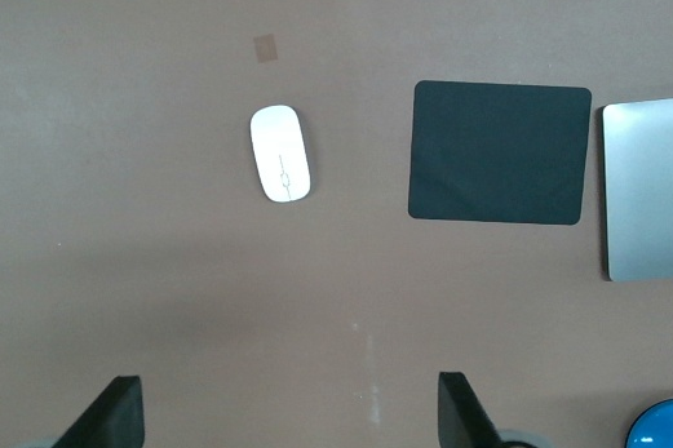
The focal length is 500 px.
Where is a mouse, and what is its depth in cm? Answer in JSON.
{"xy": [280, 152], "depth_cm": 58.0}
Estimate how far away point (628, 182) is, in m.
0.589
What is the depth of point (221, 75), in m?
0.588
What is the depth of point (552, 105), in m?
0.586
